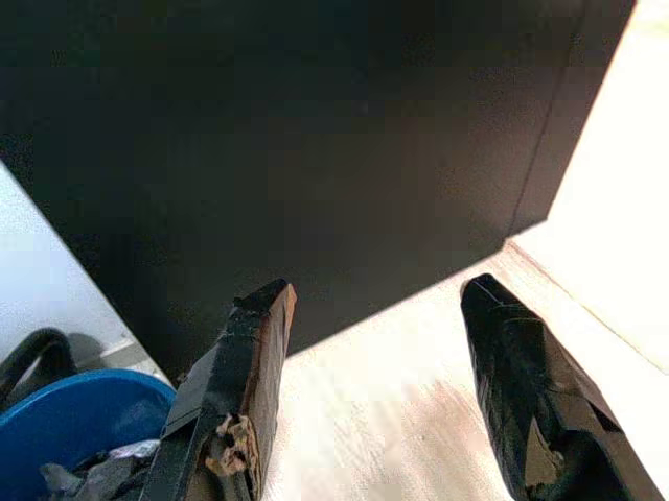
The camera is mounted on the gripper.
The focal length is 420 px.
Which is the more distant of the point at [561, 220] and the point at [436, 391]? the point at [561, 220]
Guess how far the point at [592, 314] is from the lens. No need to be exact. 869 mm
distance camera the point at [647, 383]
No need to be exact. 761 mm
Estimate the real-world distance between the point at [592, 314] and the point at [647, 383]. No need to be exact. 157 mm
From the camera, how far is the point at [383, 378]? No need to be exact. 800 mm
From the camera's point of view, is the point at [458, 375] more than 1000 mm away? no
